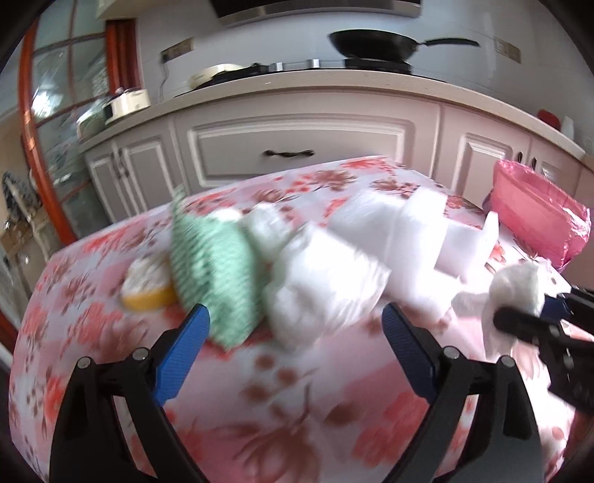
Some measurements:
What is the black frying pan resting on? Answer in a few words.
The stove on the countertop
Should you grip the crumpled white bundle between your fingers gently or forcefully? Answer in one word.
Gently
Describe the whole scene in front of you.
You are in a kitchen, facing a table with a pink and red floral cover that holds a green patterned cloth, several soft white items and a pink plastic-lined container. Behind it are pale cabinets with dark handles and a curved countertop with a stove. Your dark gripper fingers with blue pads are in the foreground, and another dark gripper is at the right holding something white.
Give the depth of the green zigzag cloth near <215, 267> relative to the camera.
14.3 cm
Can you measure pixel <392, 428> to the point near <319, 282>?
10.9 cm
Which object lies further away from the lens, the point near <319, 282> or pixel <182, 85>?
pixel <182, 85>
